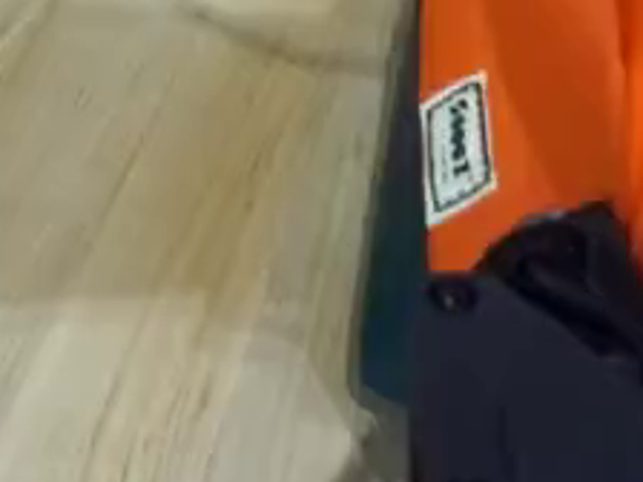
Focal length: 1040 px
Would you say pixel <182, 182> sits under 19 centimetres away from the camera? No
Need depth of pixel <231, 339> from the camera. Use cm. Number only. 25.8
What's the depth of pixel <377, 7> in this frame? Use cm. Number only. 34.0
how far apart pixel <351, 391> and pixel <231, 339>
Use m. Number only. 0.032
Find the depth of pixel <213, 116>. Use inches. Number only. 11.8
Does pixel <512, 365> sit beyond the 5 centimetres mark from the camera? Yes
